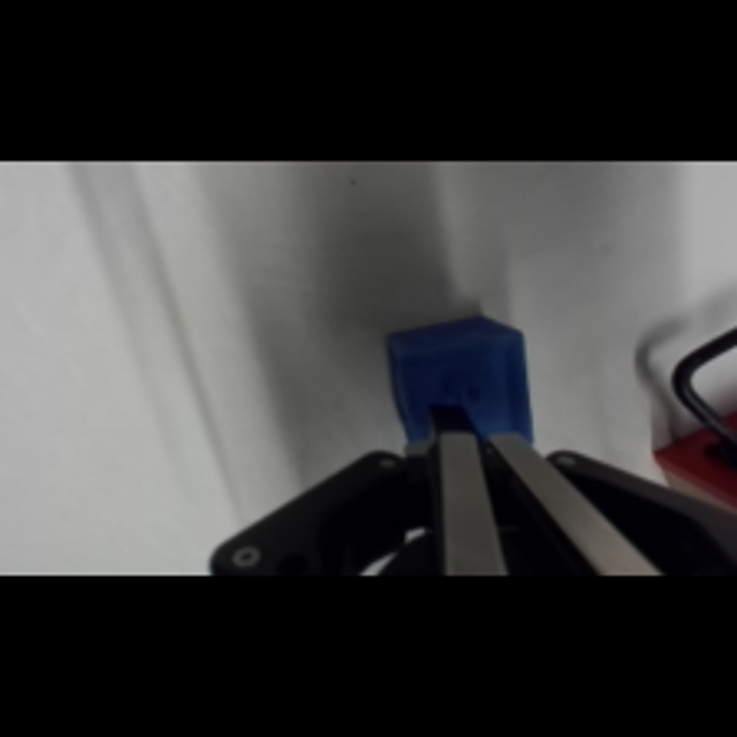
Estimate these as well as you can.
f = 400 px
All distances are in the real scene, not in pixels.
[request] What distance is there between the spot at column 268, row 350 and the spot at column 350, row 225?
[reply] About 79 mm
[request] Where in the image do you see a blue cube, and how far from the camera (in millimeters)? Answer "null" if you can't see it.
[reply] column 455, row 376, 173 mm
